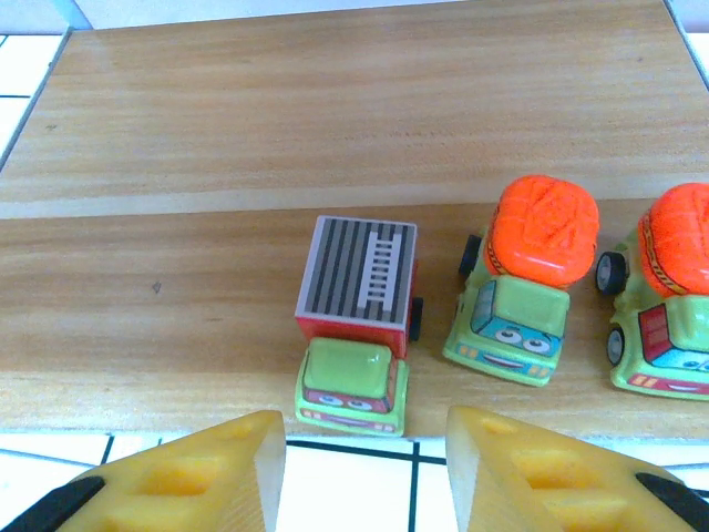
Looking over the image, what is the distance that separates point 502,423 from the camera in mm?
79

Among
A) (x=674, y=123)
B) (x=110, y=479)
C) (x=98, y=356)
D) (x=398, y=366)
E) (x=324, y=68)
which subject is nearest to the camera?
(x=110, y=479)

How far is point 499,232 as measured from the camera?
10.9 cm

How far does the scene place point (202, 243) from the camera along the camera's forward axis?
0.159 m

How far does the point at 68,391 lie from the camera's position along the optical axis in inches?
5.39

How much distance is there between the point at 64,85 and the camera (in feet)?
0.672

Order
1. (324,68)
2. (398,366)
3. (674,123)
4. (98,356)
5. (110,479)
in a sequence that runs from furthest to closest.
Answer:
(324,68) → (674,123) → (98,356) → (398,366) → (110,479)

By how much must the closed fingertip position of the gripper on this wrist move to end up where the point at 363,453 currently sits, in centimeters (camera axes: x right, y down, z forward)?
(0.4, 7.9, 17.8)

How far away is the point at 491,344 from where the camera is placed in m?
0.112

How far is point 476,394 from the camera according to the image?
0.124 m

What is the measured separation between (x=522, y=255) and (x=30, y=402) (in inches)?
6.00

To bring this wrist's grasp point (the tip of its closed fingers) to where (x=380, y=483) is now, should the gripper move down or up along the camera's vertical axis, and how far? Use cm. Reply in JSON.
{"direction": "down", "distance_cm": 9.4}

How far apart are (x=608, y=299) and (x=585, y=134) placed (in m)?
0.069

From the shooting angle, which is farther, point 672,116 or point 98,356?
point 672,116

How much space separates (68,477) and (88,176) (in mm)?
213

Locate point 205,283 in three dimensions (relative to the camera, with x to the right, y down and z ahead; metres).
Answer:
(-0.051, 0.004, 0.151)

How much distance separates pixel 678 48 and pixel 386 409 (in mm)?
193

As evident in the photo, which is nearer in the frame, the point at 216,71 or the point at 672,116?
the point at 672,116

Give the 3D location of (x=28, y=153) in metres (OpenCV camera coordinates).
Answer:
(-0.141, -0.050, 0.187)

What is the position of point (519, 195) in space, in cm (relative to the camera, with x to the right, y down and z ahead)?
(4.2, -1.9, 11.2)

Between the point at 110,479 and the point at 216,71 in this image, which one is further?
the point at 216,71

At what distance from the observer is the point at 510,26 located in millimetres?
196

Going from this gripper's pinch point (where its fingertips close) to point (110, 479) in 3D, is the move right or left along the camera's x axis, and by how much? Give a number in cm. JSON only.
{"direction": "left", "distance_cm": 3.8}

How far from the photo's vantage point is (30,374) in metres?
0.141

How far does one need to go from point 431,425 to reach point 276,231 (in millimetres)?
84

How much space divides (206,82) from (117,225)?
0.078 meters

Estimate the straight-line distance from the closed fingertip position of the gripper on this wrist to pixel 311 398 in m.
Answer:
0.021
